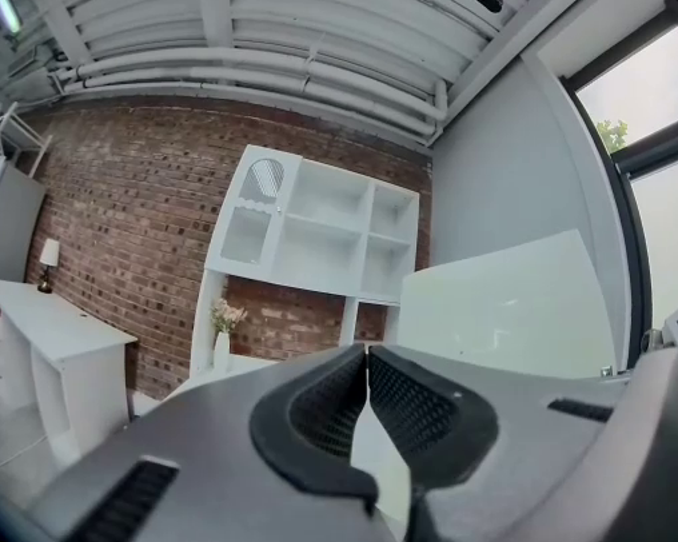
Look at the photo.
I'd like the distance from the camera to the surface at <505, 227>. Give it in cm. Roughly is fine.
82
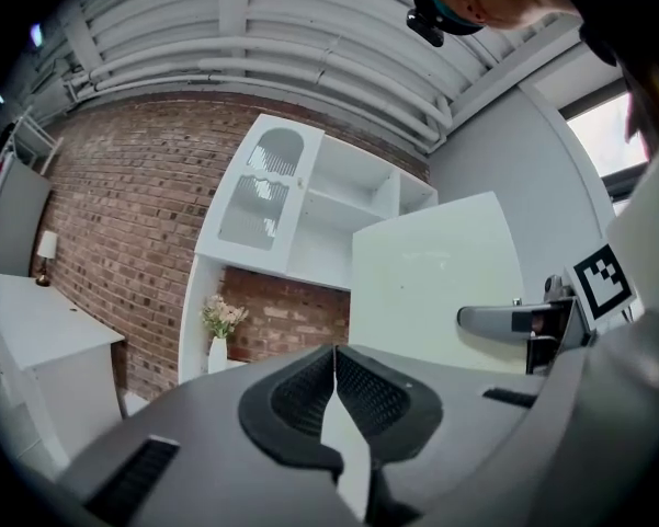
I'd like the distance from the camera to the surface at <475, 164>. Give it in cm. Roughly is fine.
88
